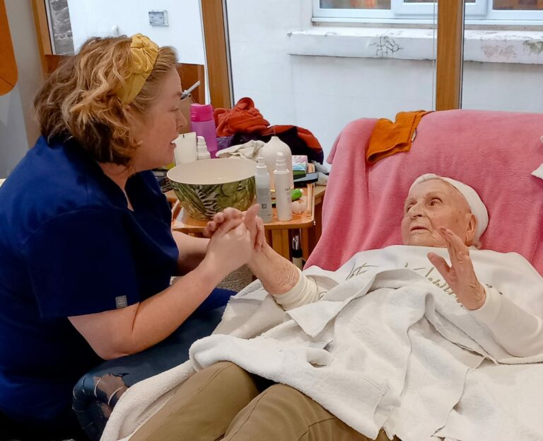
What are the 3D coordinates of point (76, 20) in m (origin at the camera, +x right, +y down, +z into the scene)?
(-1.16, -1.19, 3.72)

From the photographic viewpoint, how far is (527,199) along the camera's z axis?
1.66 metres

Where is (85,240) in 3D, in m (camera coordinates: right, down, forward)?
(-0.35, 0.04, 1.19)

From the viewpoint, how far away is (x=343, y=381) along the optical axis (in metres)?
1.18

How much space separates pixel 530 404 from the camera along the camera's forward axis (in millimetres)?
1255

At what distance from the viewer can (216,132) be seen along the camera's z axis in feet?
8.39

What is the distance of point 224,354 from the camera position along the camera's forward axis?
1248 mm

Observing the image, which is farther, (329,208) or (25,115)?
(25,115)

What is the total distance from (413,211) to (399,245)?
10 centimetres

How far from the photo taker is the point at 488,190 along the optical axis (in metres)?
1.72

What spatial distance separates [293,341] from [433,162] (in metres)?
0.71

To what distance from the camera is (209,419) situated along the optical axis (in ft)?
3.68

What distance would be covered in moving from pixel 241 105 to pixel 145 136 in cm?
138

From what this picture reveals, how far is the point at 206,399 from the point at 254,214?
48 cm

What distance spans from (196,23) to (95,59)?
2.08m

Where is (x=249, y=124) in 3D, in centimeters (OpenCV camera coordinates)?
(-9, -39, 252)

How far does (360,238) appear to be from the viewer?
1.83m

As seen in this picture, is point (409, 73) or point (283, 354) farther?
point (409, 73)

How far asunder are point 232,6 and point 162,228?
6.58ft

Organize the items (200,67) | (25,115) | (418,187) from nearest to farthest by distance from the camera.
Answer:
(418,187) → (200,67) → (25,115)

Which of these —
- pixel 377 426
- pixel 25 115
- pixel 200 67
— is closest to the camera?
pixel 377 426

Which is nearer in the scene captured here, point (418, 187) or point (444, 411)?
point (444, 411)

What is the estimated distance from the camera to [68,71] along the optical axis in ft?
4.30
